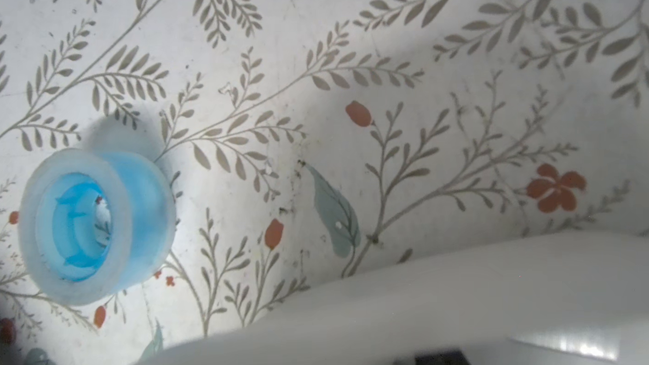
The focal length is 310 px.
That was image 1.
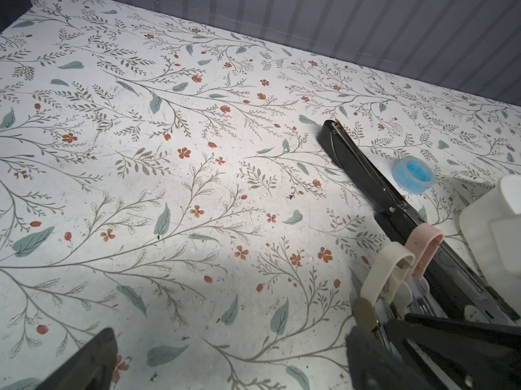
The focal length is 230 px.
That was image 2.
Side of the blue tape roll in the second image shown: right.
